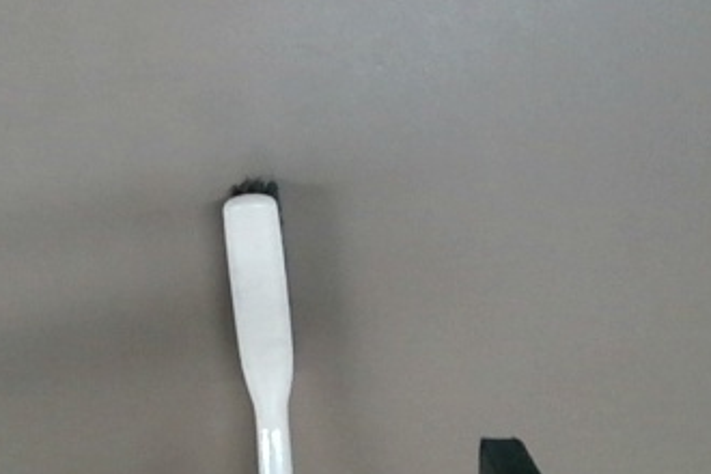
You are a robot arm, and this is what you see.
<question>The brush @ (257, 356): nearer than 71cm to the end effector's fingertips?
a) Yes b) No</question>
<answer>a</answer>
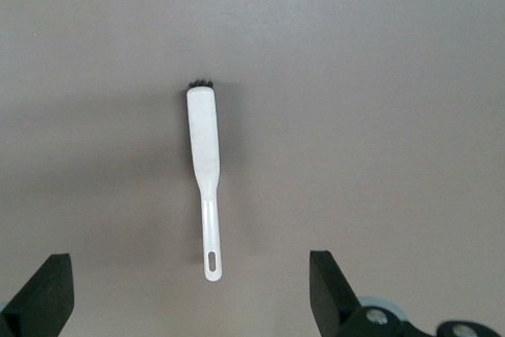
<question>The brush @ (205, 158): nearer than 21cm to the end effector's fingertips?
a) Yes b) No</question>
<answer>b</answer>
